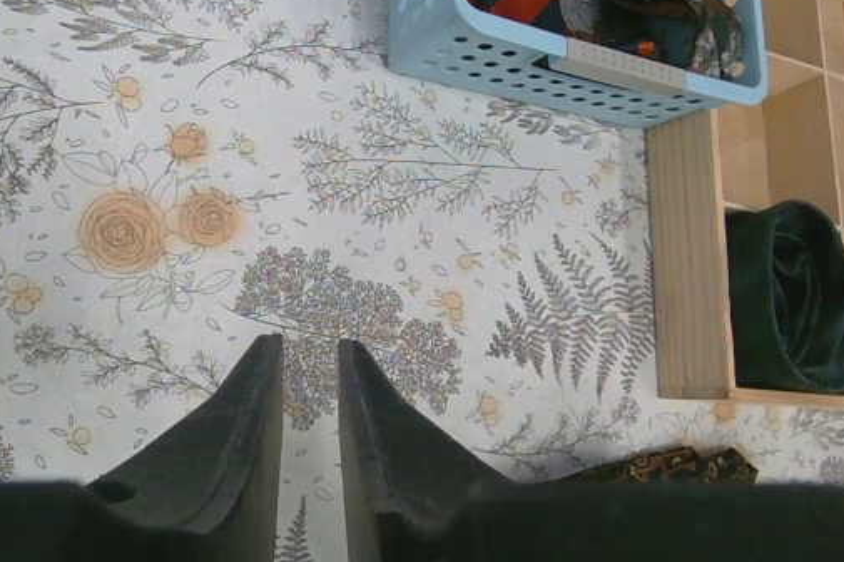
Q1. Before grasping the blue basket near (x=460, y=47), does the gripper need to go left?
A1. No

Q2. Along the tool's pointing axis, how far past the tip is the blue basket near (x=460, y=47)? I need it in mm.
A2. I'd say 234 mm.

